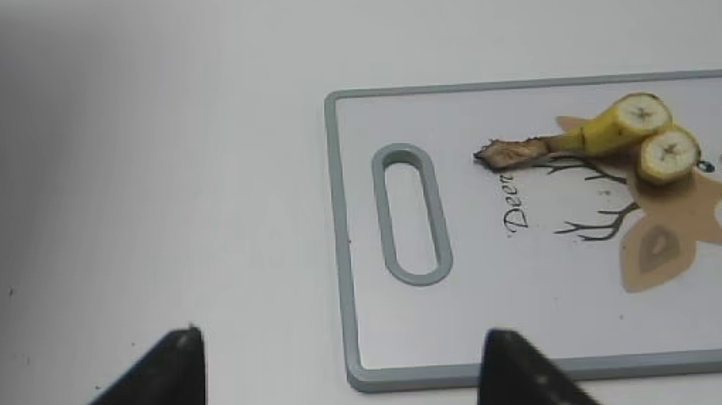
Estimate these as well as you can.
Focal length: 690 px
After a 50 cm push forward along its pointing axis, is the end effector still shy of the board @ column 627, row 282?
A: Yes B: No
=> B
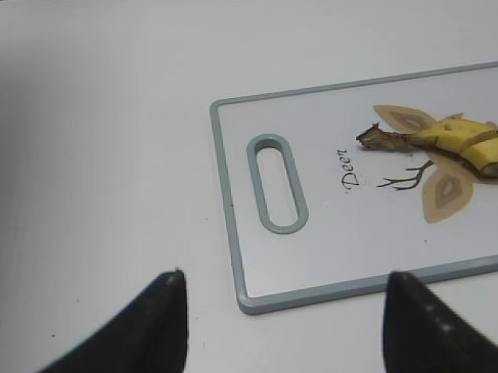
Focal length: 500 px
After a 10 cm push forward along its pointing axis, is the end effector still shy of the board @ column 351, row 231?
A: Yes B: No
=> A
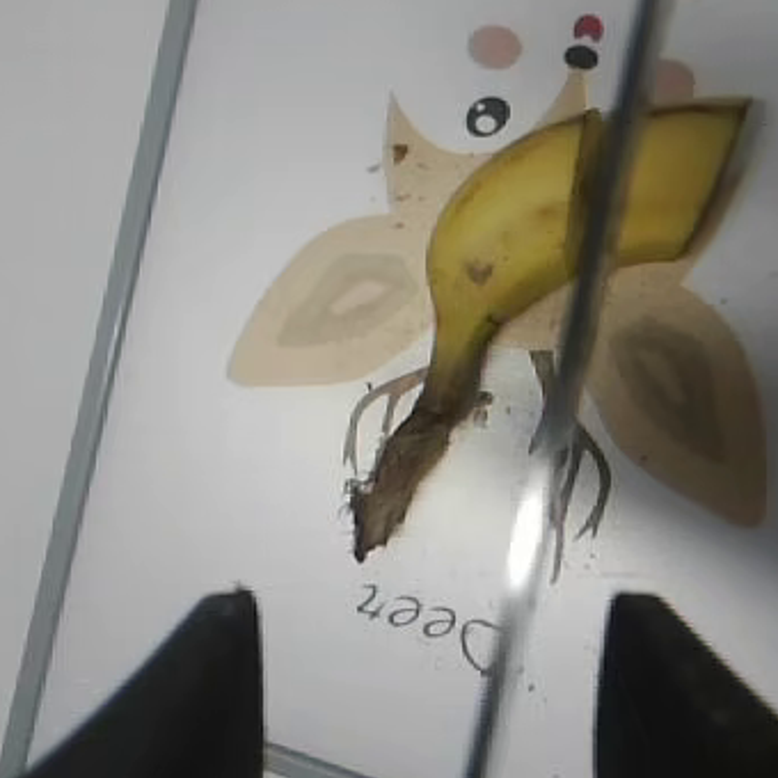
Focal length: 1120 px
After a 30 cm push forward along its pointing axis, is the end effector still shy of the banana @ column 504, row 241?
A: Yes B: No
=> B
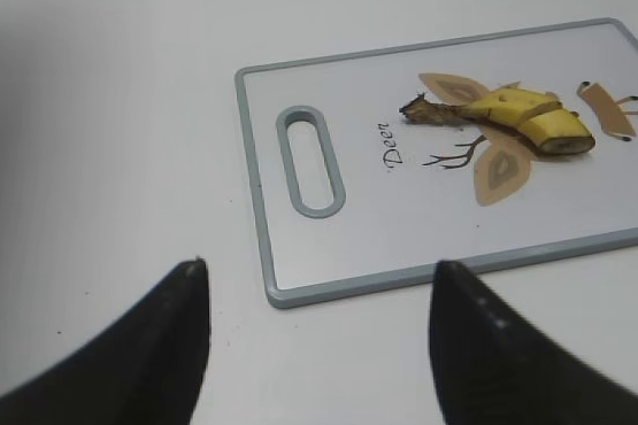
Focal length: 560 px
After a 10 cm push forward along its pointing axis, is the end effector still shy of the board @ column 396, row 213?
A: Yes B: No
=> A
